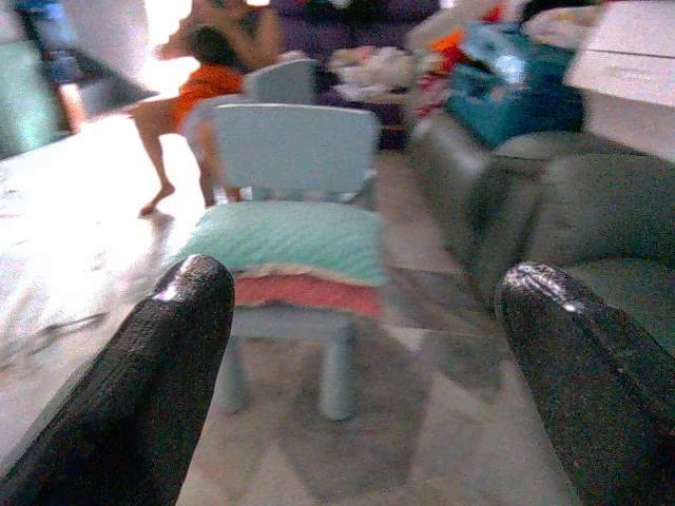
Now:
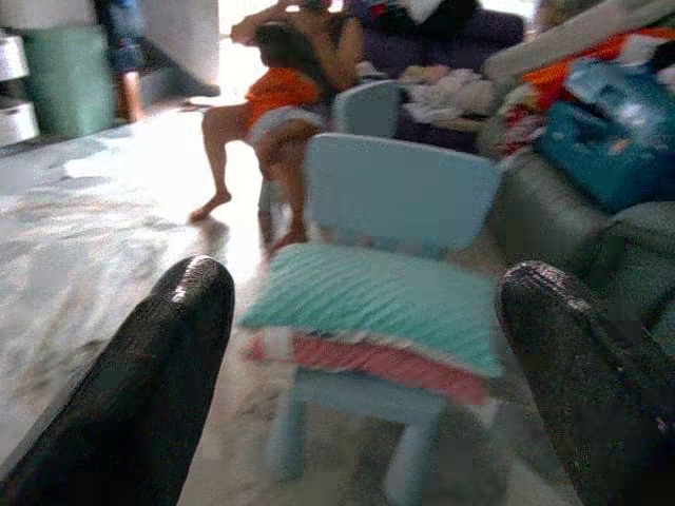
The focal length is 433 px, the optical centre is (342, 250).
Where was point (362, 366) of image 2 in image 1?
[276, 296]
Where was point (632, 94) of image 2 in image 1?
[506, 46]
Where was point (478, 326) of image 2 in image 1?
[366, 247]
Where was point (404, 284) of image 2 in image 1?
[302, 221]
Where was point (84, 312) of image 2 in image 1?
[41, 304]
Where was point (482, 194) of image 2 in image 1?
[367, 141]
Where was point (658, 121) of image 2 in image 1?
[524, 66]
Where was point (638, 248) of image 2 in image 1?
[513, 175]
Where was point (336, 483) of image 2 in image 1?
[279, 410]
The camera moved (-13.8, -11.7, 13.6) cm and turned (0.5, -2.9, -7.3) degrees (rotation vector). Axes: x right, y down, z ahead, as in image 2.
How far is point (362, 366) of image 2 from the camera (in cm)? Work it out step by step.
Match in image 1: (276, 296)
Lens distortion: small
With the camera's turn undone = (276, 296) rotated by (-0.5, 2.9, 7.3) degrees = (293, 292)
Shift in y = 292 − 366 = -74 px
Pixels from centre = 292 − 250 = 42 px
Depth = (focal length × move down − pixels from centre × move ahead) / shift = (433 × (-11.7) − 42 × 13.6) / (-74) = (-5066.1 − 571.2) / (-74) = -5637.3 / (-74) = 76.2 cm
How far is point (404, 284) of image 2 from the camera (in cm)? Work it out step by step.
Match in image 1: (302, 221)
Lens distortion: small
With the camera's turn undone = (302, 221) rotated by (-0.5, 2.9, 7.3) degrees = (328, 221)
Shift in x = 328 − 404 = -76 px
Pixels from centre = 328 − 342 = -14 px
Depth = (focal length × move right − pixels from centre × move ahead) / shift = (433 × (-13.8) − (-14) × 13.6) / (-76) = (-5975.4 − (-190.4)) / (-76) = -5785 / (-76) = 76.1 cm
